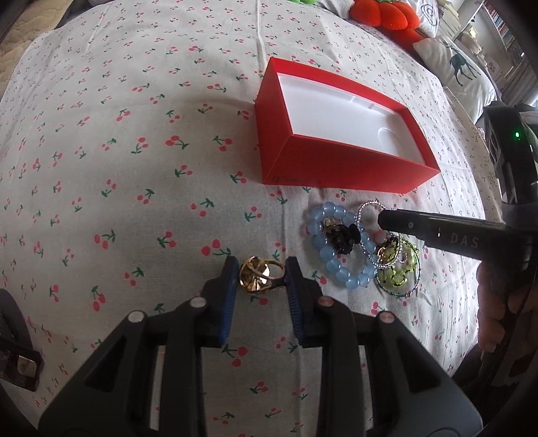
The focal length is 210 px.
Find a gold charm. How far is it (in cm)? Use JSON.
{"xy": [255, 278], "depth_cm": 11.8}
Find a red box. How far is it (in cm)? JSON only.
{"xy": [328, 131], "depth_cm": 14.5}
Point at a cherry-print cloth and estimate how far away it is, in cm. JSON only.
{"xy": [131, 187], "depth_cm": 12.3}
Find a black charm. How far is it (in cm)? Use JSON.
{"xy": [342, 237], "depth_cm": 15.1}
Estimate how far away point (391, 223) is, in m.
0.148
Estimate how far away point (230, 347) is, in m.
0.107
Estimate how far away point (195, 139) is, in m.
0.147
